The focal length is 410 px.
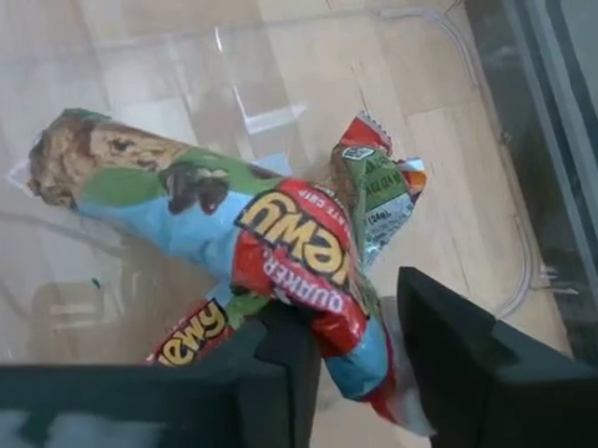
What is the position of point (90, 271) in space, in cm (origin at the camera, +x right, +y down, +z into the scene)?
(-6.7, 1.5, 13.3)

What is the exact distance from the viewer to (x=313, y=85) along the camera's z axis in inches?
6.29

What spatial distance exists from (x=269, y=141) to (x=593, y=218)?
5.84 inches

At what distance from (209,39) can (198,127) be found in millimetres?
34

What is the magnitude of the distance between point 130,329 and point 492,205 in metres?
0.16

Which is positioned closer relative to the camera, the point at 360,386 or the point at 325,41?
the point at 360,386

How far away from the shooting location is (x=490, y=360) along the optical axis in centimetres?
6.0

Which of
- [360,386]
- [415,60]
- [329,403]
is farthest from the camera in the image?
[415,60]

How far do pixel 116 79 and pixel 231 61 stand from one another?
40 millimetres

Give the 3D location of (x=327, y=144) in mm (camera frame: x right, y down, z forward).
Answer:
(11, -31, 160)

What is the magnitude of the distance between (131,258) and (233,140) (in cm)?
5.4

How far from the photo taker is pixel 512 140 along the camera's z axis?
18.6 centimetres

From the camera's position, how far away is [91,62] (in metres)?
0.14

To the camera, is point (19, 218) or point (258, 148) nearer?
point (19, 218)

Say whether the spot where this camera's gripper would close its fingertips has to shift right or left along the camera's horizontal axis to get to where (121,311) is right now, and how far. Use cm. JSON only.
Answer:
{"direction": "left", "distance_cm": 7.4}

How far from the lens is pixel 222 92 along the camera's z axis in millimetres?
150

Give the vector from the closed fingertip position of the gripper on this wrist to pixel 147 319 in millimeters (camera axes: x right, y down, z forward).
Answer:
(-67, 13, 29)

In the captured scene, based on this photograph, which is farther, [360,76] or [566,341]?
[566,341]

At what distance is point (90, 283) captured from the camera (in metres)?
0.13

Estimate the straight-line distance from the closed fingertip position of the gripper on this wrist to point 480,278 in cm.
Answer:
9.3

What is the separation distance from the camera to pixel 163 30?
14.5 cm

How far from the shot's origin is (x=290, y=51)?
15.8cm

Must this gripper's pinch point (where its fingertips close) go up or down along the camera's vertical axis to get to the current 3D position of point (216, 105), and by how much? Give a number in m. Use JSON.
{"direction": "up", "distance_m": 0.062}

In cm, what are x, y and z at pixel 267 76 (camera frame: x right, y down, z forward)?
(-1.2, -5.6, 15.5)

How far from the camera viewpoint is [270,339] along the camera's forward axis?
0.07 metres

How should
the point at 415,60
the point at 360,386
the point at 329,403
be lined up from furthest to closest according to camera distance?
the point at 415,60 > the point at 329,403 > the point at 360,386

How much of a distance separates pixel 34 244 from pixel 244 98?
8.5cm
